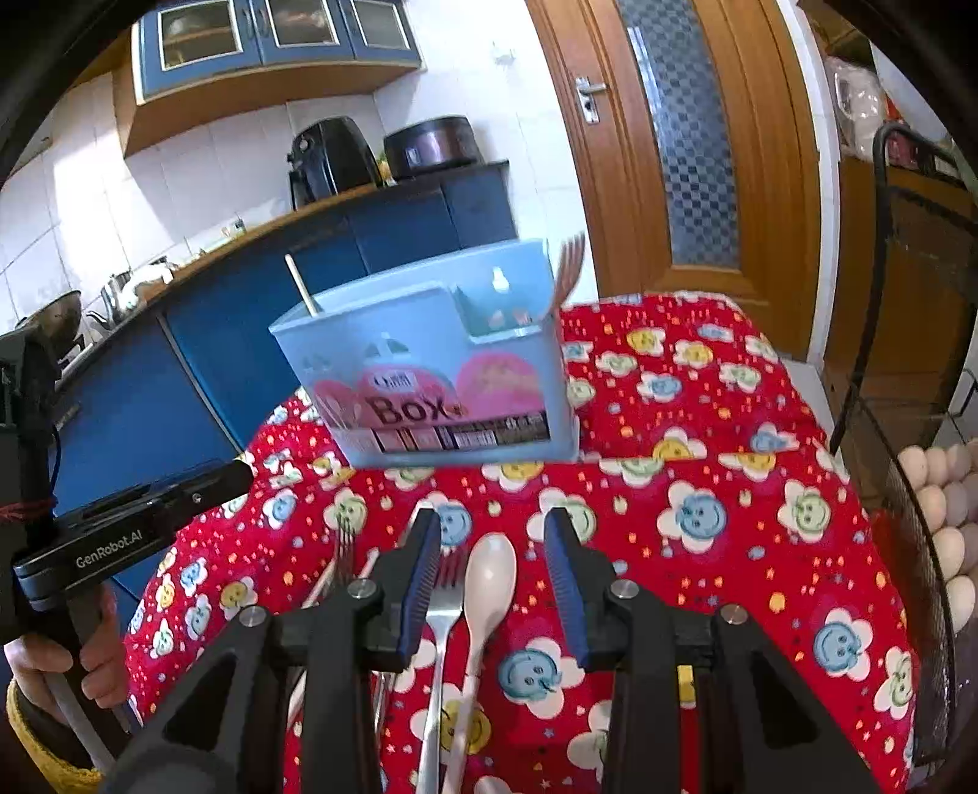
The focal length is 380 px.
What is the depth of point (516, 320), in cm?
24.7
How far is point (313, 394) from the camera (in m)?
0.25
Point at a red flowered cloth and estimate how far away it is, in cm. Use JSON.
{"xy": [764, 489], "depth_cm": 17.0}
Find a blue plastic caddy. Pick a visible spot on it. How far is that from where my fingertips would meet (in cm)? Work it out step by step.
Where the fingertips would meet: at (493, 528), depth ≈ 12.9 cm
Blue plastic caddy: at (428, 367), depth ≈ 21.0 cm
Forward = object depth - fingertip depth = 21.0 - 12.9 = 8.1 cm
Right of the fingertips ≈ -3.6 cm
Down from the fingertips ≈ -6.9 cm
Distance = √(forward² + right² + down²) = √(8.1² + (-3.6)² + (-6.9)²) = 11.2 cm
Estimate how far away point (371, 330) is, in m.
0.20
